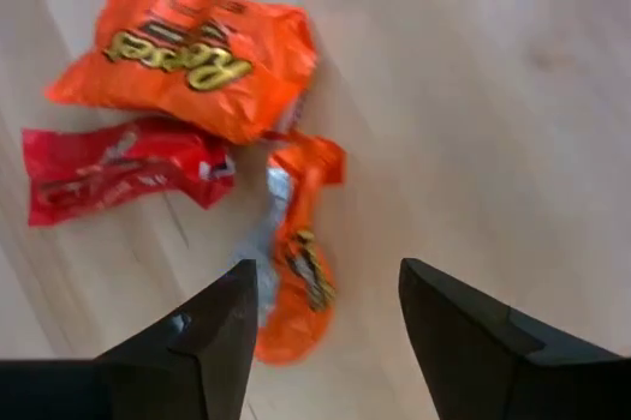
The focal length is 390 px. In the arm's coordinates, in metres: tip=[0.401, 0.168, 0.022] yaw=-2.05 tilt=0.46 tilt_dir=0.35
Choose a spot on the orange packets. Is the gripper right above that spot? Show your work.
Orange packets: pixel (214, 66)
Spot straight below the gripper: (358, 264)
Gap right in the image ≈ -0.038 m
Gap up in the image ≈ 0.062 m
Image right, in the arm's axes = (cos(yaw), sin(yaw)) = (cos(-2.05), sin(-2.05)) = (-0.461, -0.887)
Image up, in the arm's axes = (-sin(yaw), cos(yaw)) = (0.887, -0.461)
Move = gap right · image right + gap up · image up = -0.038 · (-0.461, -0.887) + 0.062 · (0.887, -0.461) = (0.073, 0.005) m
Goal = tip + move = (0.401, 0.168) + (0.073, 0.005) = (0.474, 0.173) m
Length of the move = √(0.073² + 0.005²) = 0.073 m
Lined up (within 0.02 m)? 0.073 ≥ 0.02, so no
